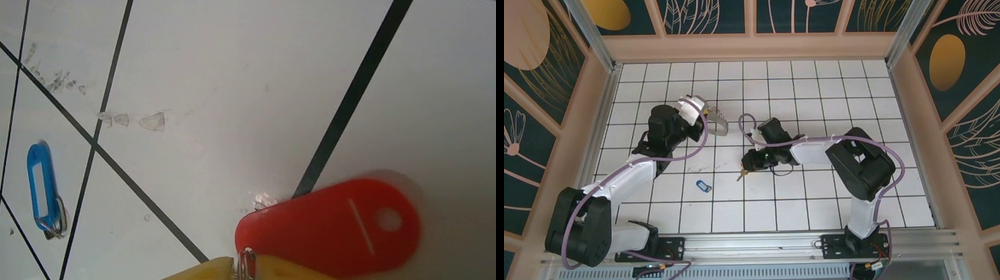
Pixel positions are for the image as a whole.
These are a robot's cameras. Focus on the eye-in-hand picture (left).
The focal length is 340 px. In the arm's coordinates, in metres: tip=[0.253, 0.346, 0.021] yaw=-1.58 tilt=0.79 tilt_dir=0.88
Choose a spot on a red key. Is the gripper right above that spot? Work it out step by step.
Red key: pixel (328, 226)
Where the gripper would land: (253, 268)
Gap right in the picture ≈ 0.020 m
Gap up in the picture ≈ 0.014 m
Picture right, in the arm's axes = (cos(yaw), sin(yaw)) = (cos(-1.58), sin(-1.58)) = (-0.009, -1.000)
Picture up, in the arm's axes = (-sin(yaw), cos(yaw)) = (1.000, -0.009)
Move = gap right · picture right + gap up · picture up = 0.020 · (-0.009, -1.000) + 0.014 · (1.000, -0.009) = (0.014, -0.020) m
Target = tip + move = (0.253, 0.346) + (0.014, -0.020) = (0.267, 0.326) m
Distance to move = √(0.014² + (-0.020)²) = 0.024 m
Lined up (within 0.02 m)? 0.024 ≥ 0.02, so no
